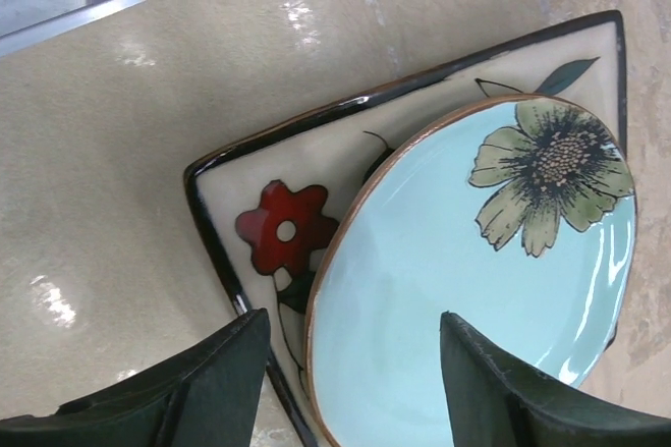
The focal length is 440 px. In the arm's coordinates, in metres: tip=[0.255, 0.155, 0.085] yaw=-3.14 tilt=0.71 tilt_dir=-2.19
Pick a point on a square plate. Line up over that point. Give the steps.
Square plate: pixel (274, 204)
Going straight down, the gripper lands at: (330, 296)
Gap right in the picture ≈ -0.017 m
Gap up in the picture ≈ 0.035 m
Picture right, in the arm's axes = (cos(yaw), sin(yaw)) = (cos(-3.14), sin(-3.14)) = (-1.000, -0.002)
Picture up, in the arm's axes = (-sin(yaw), cos(yaw)) = (0.002, -1.000)
Move = gap right · picture right + gap up · picture up = -0.017 · (-1.000, -0.002) + 0.035 · (0.002, -1.000) = (0.017, -0.035) m
Goal = tip + move = (0.255, 0.155) + (0.017, -0.035) = (0.272, 0.120) m
Length of the move = √(0.017² + (-0.035)²) = 0.039 m
Lined up already (within 0.02 m)? 0.039 ≥ 0.02, so no
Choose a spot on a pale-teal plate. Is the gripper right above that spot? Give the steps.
Pale-teal plate: pixel (447, 284)
Going straight down, the gripper lands at: (330, 296)
Gap right in the picture ≈ 0.065 m
Gap up in the picture ≈ -0.010 m (measured parallel to the ground, though from here the point appears above the landing spot)
Picture right, in the arm's axes = (cos(yaw), sin(yaw)) = (cos(-3.14), sin(-3.14)) = (-1.000, -0.002)
Picture up, in the arm's axes = (-sin(yaw), cos(yaw)) = (0.002, -1.000)
Move = gap right · picture right + gap up · picture up = 0.065 · (-1.000, -0.002) + (-0.010) · (0.002, -1.000) = (-0.065, 0.010) m
Goal = tip + move = (0.255, 0.155) + (-0.065, 0.010) = (0.190, 0.165) m
Length of the move = √((-0.065)² + 0.010²) = 0.066 m
Lined up (within 0.02 m)? 0.066 ≥ 0.02, so no
